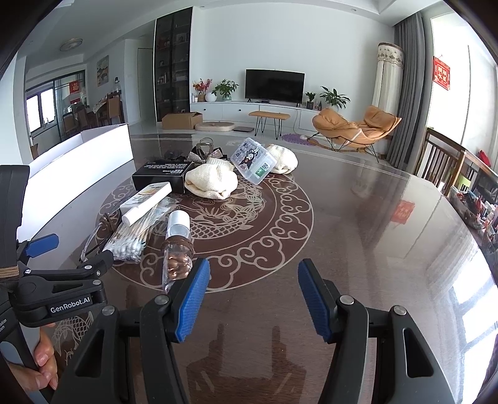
distance from camera to the cream knitted cloth at pixel (x=213, y=180), in centimetres? Return JSON.
Answer:
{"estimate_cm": 26.8}
distance from camera to the black box, in centimetres? Return JSON.
Answer:
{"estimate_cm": 28.6}
distance from camera to the white container at pixel (x=251, y=159), in centimetres? Return JSON.
Answer:
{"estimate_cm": 31.4}
Would a 10 cm slot accommodate the white container at pixel (x=251, y=159) widthwise? Return JSON.
Answer:
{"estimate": true}
how far away is the black box at pixel (x=151, y=173) from the cream knitted cloth at pixel (x=213, y=180)
Answer in centimetres. Return JSON.
Answer:
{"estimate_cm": 11.8}
